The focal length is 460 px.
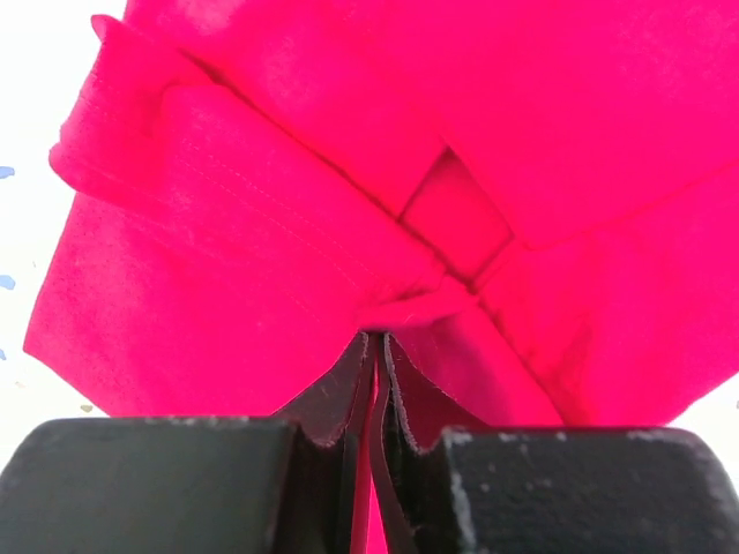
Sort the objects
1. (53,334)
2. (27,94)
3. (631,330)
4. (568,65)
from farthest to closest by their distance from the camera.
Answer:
(53,334), (27,94), (631,330), (568,65)

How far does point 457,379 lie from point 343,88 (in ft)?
0.33

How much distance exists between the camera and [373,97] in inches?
5.27

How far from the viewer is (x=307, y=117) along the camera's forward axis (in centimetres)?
14.0

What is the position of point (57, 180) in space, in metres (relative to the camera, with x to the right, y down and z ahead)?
(-0.136, -0.044, 0.190)

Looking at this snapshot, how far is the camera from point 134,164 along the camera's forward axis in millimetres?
135

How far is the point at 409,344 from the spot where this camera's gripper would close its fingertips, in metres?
0.01

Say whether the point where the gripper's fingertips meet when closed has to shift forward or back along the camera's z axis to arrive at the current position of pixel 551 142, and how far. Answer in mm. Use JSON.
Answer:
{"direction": "back", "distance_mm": 24}

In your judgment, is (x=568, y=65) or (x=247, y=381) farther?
(x=247, y=381)

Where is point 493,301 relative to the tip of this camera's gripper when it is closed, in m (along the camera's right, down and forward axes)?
(0.039, -0.012, 0.001)

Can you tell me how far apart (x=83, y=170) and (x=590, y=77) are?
0.469ft

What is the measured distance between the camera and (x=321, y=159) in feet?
0.47

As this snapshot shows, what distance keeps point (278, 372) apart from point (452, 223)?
0.09 m

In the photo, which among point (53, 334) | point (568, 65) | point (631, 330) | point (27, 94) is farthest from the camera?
point (53, 334)

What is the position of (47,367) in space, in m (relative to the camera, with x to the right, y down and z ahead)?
(-0.159, 0.040, 0.216)

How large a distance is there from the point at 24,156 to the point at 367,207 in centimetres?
15.5

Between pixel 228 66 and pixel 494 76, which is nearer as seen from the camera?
pixel 494 76

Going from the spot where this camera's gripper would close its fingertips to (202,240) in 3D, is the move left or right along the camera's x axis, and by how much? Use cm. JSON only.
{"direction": "left", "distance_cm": 5.7}

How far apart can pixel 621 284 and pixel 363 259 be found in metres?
0.08

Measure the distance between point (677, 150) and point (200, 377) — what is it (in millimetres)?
188

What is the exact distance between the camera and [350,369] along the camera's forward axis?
0.342 ft

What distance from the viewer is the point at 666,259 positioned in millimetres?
128

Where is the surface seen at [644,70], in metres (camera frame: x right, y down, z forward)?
(0.068, -0.054, 0.115)

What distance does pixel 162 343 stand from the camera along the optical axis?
19.3cm

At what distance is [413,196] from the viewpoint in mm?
144

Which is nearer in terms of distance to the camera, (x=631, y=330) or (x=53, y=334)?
(x=631, y=330)

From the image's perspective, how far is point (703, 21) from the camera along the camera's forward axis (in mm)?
108
